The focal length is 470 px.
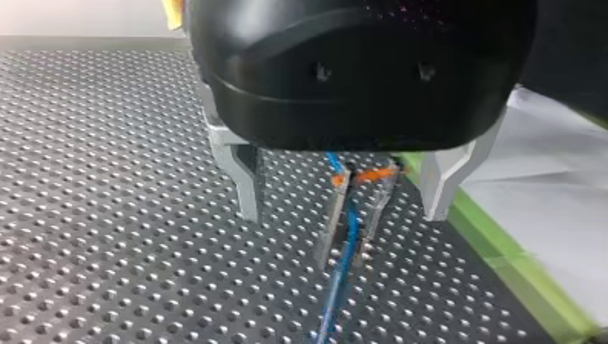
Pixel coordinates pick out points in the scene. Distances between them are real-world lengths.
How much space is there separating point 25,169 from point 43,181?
0.03 metres

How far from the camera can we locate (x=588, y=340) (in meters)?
0.36

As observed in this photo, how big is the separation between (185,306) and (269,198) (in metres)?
0.15

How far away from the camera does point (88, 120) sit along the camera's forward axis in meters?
0.53

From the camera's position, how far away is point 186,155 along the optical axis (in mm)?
501

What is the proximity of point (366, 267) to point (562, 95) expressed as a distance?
58.9 cm

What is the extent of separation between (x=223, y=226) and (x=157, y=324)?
113 mm

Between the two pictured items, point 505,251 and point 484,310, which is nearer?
point 484,310

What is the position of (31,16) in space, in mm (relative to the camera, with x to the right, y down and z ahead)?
(-422, -241, 736)

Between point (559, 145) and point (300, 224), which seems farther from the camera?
point (559, 145)

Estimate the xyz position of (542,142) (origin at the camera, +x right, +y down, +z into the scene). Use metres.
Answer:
(0.344, -0.043, 0.673)

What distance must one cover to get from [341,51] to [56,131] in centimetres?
50.5

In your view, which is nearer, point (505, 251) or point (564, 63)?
point (505, 251)

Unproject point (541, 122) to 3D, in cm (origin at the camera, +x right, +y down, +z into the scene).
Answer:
(37.7, -7.9, 74.3)

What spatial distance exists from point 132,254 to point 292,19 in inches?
13.41

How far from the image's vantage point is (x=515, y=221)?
0.48m

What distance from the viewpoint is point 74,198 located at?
16.50 inches

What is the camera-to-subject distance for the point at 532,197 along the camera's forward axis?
52.9 cm

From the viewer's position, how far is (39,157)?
0.46 meters

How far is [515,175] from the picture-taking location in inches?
22.32

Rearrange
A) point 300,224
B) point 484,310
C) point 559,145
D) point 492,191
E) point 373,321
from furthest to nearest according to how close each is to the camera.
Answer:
point 559,145 → point 492,191 → point 300,224 → point 484,310 → point 373,321

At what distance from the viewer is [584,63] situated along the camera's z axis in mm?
748

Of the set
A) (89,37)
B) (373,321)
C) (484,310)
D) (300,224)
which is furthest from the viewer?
(89,37)
